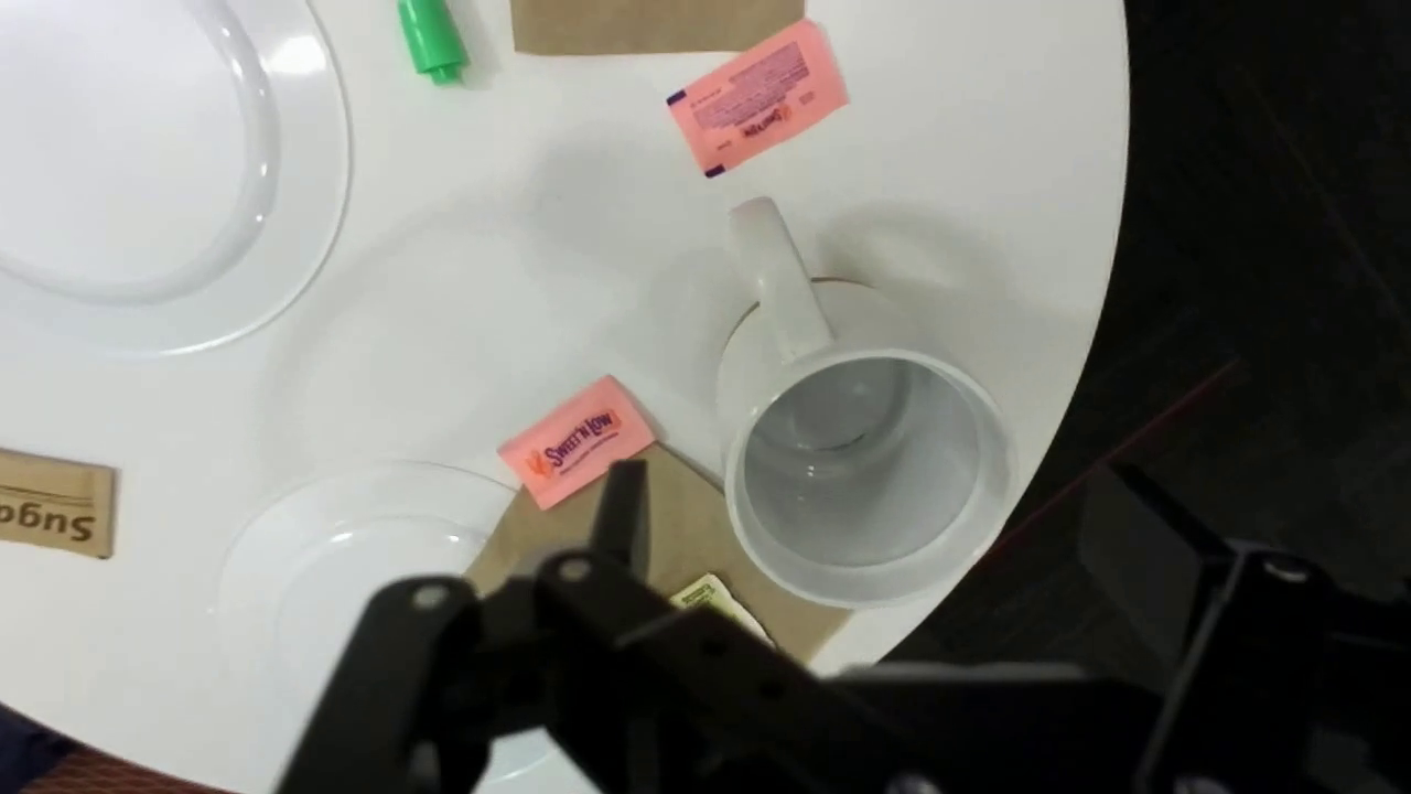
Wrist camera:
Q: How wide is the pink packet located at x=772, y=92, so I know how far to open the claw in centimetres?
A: approx. 3.5 centimeters
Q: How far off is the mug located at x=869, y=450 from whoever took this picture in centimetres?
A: approx. 33.6 centimeters
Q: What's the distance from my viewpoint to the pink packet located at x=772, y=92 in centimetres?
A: approx. 30.7 centimeters
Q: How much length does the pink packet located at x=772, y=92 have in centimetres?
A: approx. 6.3 centimeters
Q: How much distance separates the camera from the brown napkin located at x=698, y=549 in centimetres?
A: approx. 37.8 centimeters
